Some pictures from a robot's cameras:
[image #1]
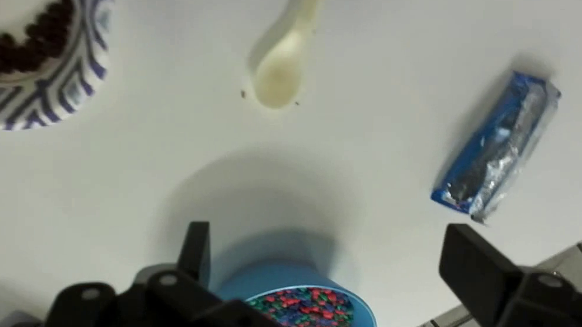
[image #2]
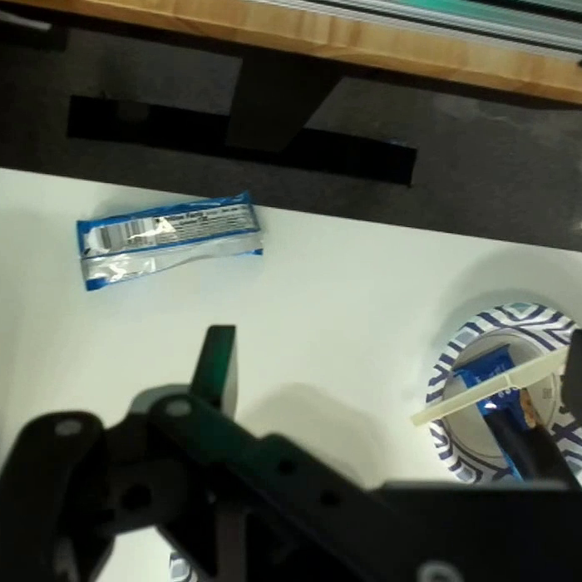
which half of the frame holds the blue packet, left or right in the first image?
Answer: right
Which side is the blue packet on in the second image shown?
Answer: left
